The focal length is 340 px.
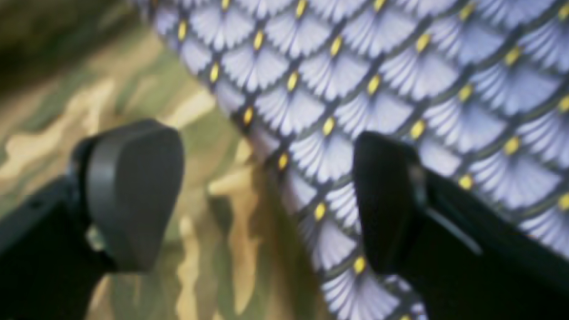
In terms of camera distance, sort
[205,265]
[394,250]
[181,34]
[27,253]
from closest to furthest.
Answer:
[27,253] < [394,250] < [205,265] < [181,34]

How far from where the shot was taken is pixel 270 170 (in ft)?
0.545

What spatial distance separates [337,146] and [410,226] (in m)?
0.093

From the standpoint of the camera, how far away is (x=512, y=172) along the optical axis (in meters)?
0.158

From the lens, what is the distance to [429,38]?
0.175m

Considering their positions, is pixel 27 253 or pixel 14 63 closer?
pixel 27 253

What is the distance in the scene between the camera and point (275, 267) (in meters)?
0.147

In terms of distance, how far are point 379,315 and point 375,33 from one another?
132 millimetres

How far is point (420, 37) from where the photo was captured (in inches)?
6.90

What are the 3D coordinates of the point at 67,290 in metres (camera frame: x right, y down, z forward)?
(-0.045, 0.027, 0.066)

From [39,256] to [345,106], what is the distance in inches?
5.53

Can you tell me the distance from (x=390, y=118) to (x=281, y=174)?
0.057 metres

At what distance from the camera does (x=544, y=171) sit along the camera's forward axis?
0.515ft

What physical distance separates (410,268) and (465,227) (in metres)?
0.020

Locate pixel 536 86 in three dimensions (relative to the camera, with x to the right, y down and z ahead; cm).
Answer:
(11.4, -3.3, 16.7)

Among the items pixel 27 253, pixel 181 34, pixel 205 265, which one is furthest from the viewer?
pixel 181 34

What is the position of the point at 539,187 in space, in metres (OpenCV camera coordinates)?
(0.109, 0.012, 0.155)

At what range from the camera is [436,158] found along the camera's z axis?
0.160 metres

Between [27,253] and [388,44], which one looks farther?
[388,44]

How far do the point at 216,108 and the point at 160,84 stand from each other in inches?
1.26

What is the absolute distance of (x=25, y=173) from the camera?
0.160 m

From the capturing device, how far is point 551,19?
17.3cm

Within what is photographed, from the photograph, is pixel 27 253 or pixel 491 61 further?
pixel 491 61
